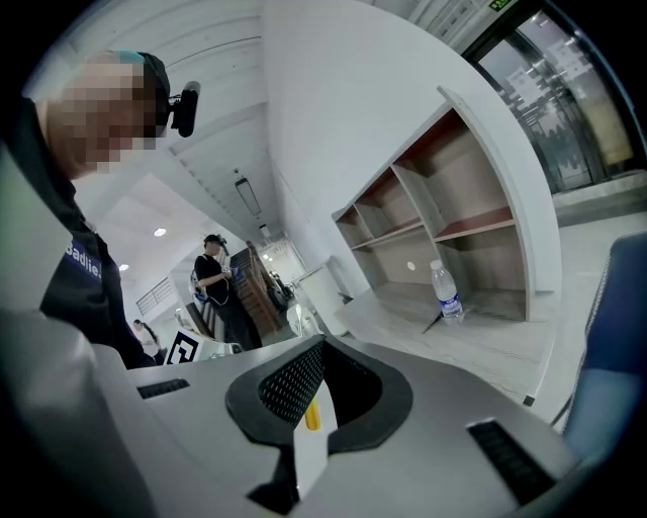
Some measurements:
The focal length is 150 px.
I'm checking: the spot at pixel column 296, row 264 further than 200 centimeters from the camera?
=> yes
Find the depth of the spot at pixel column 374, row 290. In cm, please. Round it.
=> Looks like 97 centimeters.
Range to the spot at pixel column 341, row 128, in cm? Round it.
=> 63 centimeters.
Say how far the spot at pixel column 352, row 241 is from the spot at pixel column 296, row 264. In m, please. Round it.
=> ~3.09 meters
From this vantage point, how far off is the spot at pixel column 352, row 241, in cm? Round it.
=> The camera is 99 centimeters from the spot at pixel column 352, row 241.
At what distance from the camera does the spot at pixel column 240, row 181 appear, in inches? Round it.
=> That's 69 inches.
